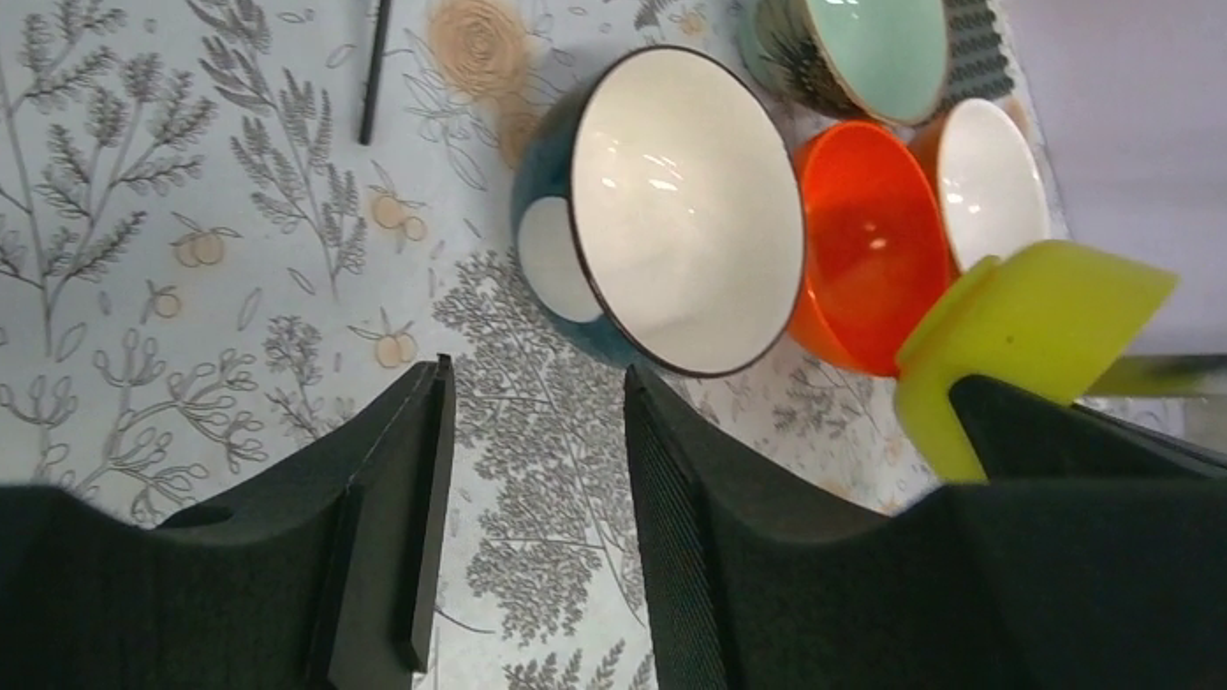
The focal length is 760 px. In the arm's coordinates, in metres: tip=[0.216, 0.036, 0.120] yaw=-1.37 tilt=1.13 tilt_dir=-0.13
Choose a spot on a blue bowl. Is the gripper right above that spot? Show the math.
Blue bowl: at (657, 215)
Going straight down, the gripper lands at: (331, 378)
Error right in the image ≈ 0.134 m
Error up in the image ≈ 0.071 m
Image right, in the arm's axes = (cos(yaw), sin(yaw)) = (cos(-1.37), sin(-1.37)) = (0.199, -0.980)
Image up, in the arm's axes = (-sin(yaw), cos(yaw)) = (0.980, 0.199)
Move = error right × image right + error up × image up = 0.134 × (0.199, -0.980) + 0.071 × (0.980, 0.199) = (0.096, -0.117) m
New position = tip + move = (0.216, 0.036) + (0.096, -0.117) = (0.312, -0.081) m
Length of the move = √(0.096² + (-0.117)²) = 0.151 m
Lined up (within 0.02 m)? 0.151 ≥ 0.02, so no
